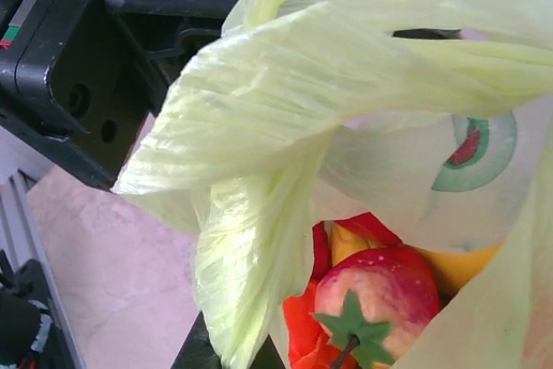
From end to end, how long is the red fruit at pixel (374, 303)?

7.0 cm

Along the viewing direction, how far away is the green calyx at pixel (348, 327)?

21.1 cm

